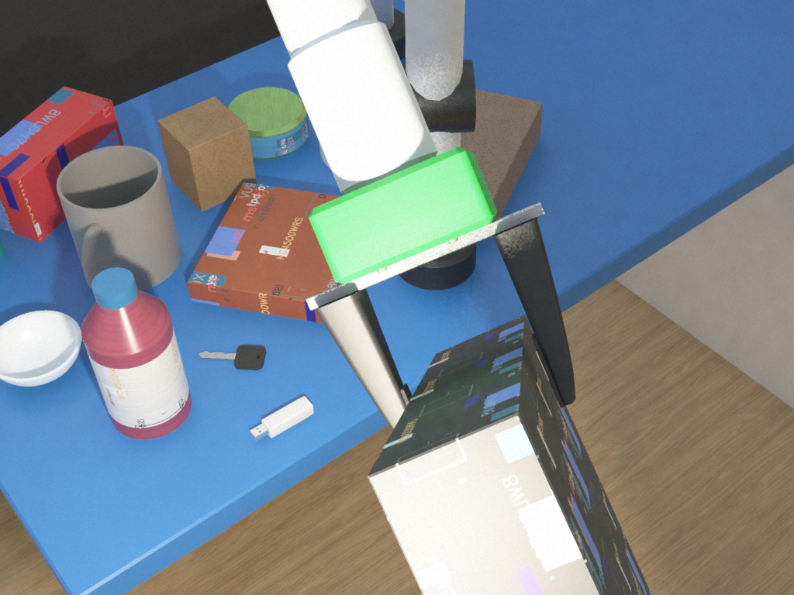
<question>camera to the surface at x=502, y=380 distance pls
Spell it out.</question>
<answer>forty-three centimetres</answer>
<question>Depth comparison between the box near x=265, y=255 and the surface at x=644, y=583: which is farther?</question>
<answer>the box near x=265, y=255</answer>
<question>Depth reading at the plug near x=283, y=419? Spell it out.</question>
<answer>eighty-three centimetres</answer>
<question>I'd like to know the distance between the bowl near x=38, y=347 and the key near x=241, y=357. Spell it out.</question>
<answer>eighteen centimetres</answer>
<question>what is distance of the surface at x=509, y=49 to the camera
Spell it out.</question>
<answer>one hundred twenty-one centimetres</answer>
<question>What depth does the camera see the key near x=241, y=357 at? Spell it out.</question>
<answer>eighty-nine centimetres</answer>
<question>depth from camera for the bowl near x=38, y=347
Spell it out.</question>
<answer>ninety centimetres</answer>
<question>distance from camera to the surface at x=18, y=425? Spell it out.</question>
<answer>eighty-five centimetres</answer>
